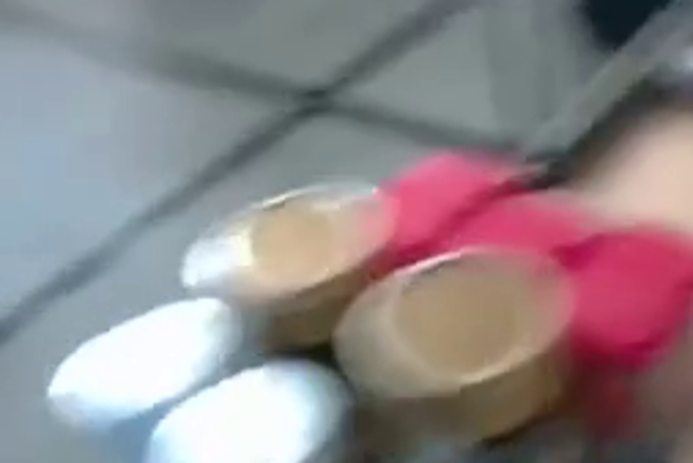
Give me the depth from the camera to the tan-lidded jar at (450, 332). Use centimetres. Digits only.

25.9

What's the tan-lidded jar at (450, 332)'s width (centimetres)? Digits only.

6.5

